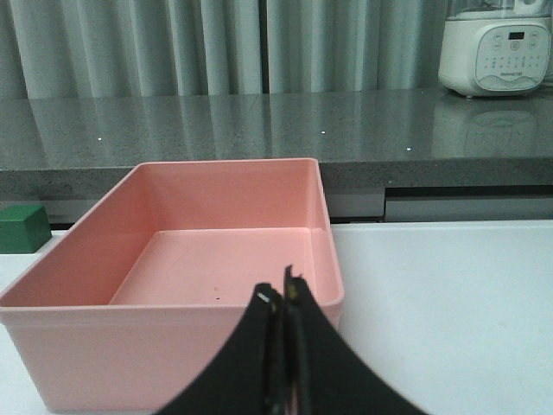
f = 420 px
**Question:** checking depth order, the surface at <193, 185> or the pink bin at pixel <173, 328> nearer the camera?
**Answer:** pink bin at pixel <173, 328>

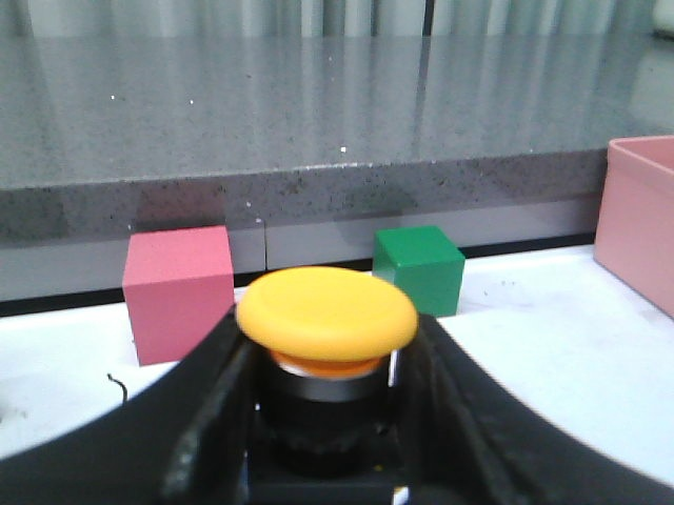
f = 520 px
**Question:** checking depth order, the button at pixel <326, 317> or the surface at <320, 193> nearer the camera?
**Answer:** button at pixel <326, 317>

